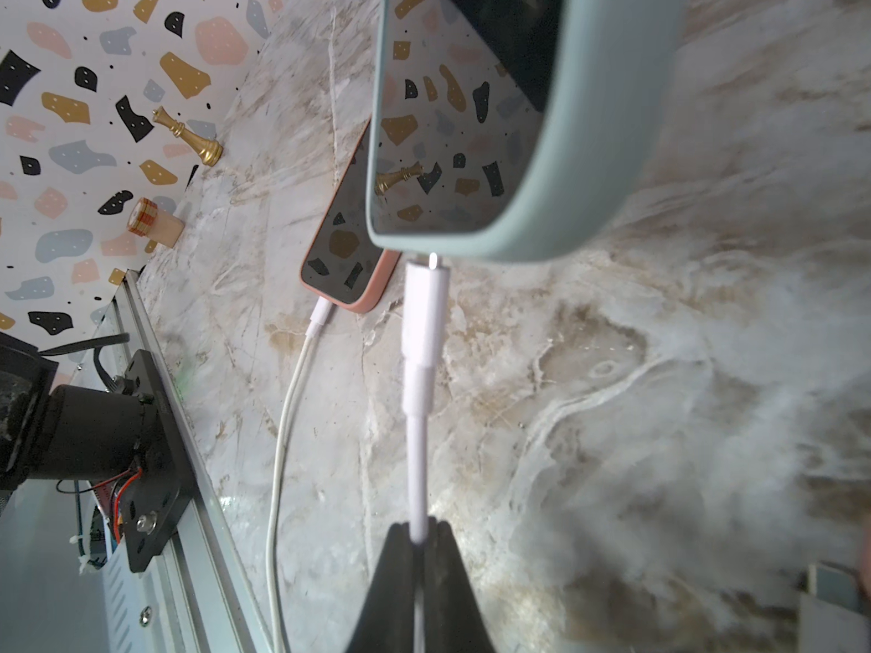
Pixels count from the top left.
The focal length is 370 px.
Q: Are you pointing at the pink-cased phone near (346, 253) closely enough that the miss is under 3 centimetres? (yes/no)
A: No
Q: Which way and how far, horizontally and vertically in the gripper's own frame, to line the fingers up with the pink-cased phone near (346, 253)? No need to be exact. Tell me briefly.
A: Move 4 centimetres to the left and 3 centimetres up.
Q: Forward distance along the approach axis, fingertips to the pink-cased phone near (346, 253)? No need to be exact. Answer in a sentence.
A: Projected onto the approach axis, the distance from the fingertips to the pink-cased phone near (346, 253) comes to 15 centimetres.
